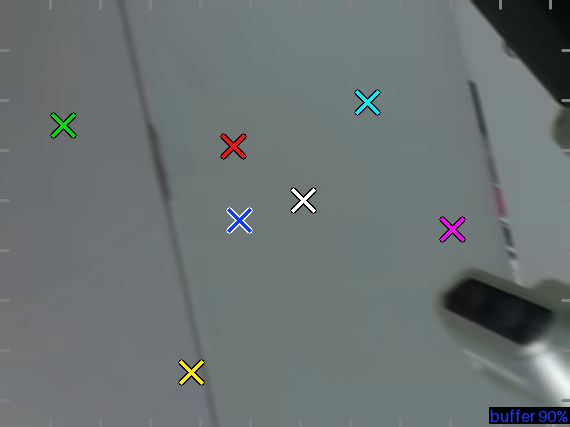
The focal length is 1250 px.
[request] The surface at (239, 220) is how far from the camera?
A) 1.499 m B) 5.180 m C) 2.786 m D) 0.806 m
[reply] D
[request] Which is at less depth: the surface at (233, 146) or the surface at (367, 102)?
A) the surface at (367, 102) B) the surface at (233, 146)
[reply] B
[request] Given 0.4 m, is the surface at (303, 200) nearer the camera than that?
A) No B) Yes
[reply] A
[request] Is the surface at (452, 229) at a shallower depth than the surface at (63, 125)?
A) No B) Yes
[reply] A
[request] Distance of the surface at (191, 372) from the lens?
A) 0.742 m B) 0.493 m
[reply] A
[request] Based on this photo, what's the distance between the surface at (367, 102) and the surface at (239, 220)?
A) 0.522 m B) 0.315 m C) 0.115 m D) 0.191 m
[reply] D
